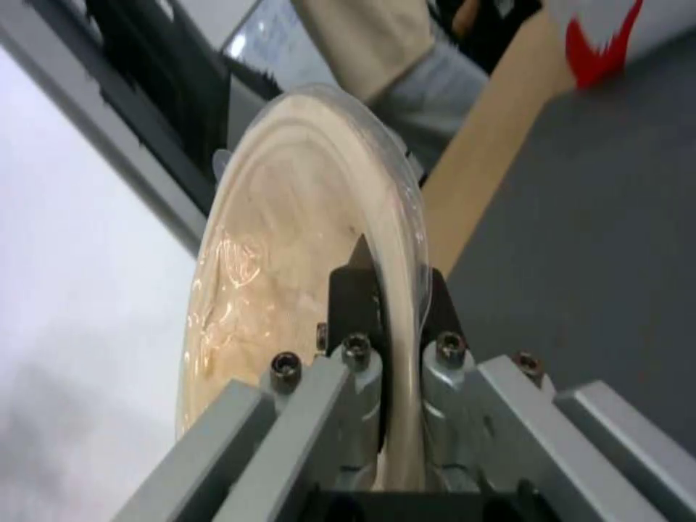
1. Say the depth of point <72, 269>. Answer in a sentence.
Point <72, 269> sits 59.6 centimeters from the camera.
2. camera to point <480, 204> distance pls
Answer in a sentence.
From where the picture was taken, point <480, 204> is about 56.4 centimeters away.
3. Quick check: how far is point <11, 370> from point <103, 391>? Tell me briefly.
Straight-line distance, point <11, 370> to point <103, 391>: 13.6 centimeters.
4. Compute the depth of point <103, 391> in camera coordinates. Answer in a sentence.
The camera sees point <103, 391> at a depth of 61.5 centimeters.
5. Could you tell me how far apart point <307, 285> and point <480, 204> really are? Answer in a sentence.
Point <480, 204> lies at a distance from point <307, 285> of about 45.1 centimeters.
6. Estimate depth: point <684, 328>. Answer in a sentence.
The camera sees point <684, 328> at a depth of 25.0 centimeters.
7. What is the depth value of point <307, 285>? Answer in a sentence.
Relative to the camera, point <307, 285> sits at a depth of 18.7 centimeters.
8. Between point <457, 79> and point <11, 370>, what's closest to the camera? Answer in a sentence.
For point <457, 79> versus point <11, 370>, closer to the camera is point <11, 370>.
